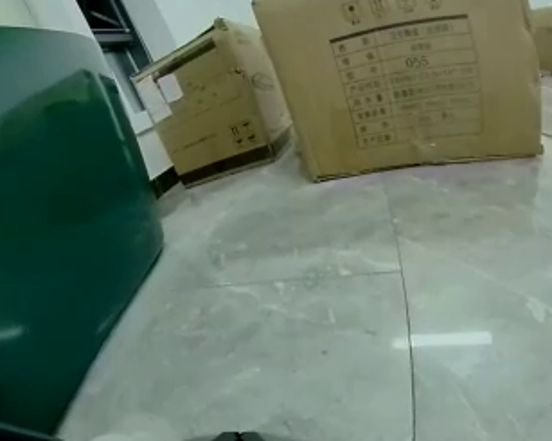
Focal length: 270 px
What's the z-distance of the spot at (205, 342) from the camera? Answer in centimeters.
32 cm
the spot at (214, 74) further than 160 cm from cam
no
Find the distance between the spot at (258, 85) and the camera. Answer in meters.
1.01 m
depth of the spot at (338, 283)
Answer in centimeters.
35 cm
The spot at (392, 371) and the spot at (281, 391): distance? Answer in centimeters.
11 cm
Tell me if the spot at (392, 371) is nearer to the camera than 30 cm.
yes
